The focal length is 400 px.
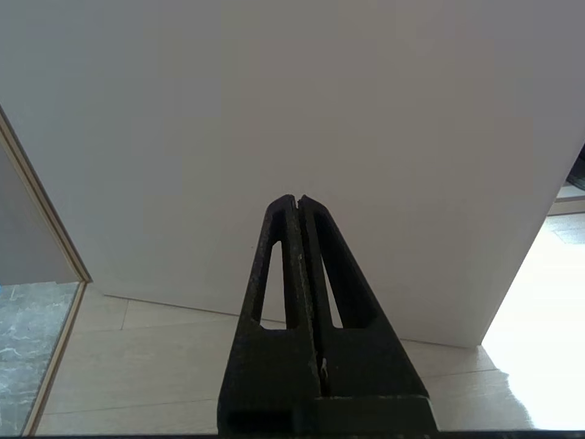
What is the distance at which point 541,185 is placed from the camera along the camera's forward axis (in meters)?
0.62

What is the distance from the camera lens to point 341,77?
21.81 inches

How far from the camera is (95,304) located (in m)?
0.97

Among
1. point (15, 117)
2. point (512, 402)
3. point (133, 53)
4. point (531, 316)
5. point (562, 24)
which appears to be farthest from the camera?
point (531, 316)

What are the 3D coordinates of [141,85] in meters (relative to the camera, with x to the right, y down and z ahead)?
(-0.238, -0.210, 0.609)

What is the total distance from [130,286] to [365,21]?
781 mm

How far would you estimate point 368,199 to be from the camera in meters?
0.68

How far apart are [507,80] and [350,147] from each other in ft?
0.71

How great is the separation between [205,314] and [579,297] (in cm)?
90.4

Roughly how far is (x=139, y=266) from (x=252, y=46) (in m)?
0.58

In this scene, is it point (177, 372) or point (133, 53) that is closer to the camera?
point (133, 53)

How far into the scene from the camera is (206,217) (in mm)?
764

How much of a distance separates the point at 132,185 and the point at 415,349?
0.69 meters

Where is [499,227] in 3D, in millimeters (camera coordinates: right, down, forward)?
(338, 14, 680)

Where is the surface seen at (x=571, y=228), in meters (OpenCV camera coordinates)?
(0.785, 0.026, 1.181)

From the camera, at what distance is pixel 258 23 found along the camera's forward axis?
524 mm

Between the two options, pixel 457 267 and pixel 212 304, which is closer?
pixel 457 267

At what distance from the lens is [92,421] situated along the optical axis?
76.3 cm

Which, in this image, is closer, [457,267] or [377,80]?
[377,80]

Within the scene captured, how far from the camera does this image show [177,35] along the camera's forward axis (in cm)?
55.1

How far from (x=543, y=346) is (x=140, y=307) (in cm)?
93.5

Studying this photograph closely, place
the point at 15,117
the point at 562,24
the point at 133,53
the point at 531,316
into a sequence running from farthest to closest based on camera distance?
the point at 531,316 > the point at 15,117 > the point at 133,53 > the point at 562,24

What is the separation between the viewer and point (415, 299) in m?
0.82
